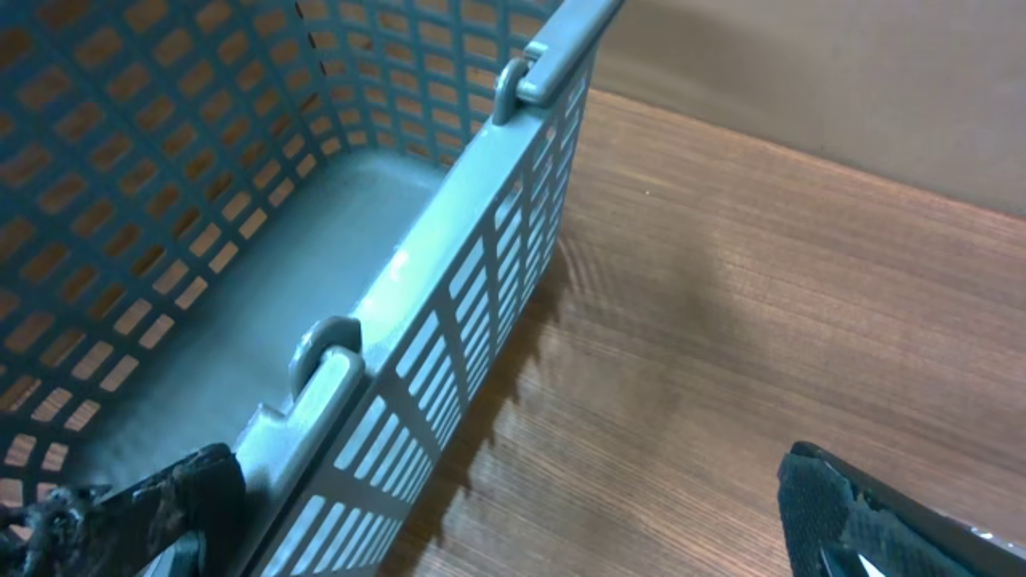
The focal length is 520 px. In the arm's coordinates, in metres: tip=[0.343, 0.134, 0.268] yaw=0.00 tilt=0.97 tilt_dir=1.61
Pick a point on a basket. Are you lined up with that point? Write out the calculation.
Basket: at (286, 161)
Where the gripper would land, going straight down: (538, 550)
Offset right in the picture ≈ -0.210 m
Offset up in the picture ≈ 0.295 m
Picture right, in the arm's axes = (cos(yaw), sin(yaw)) = (cos(0.00), sin(0.00)) = (1.000, 0.000)
Picture up, in the arm's axes = (-sin(yaw), cos(yaw)) = (0.000, 1.000)
Move = offset right × picture right + offset up × picture up = -0.210 × (1.000, 0.000) + 0.295 × (0.000, 1.000) = (-0.210, 0.295) m
Target = tip + move = (0.343, 0.134) + (-0.210, 0.295) = (0.133, 0.429) m
Length of the move = √((-0.210)² + 0.295²) = 0.362 m
Lined up (within 0.02 m)? 0.362 ≥ 0.02, so no
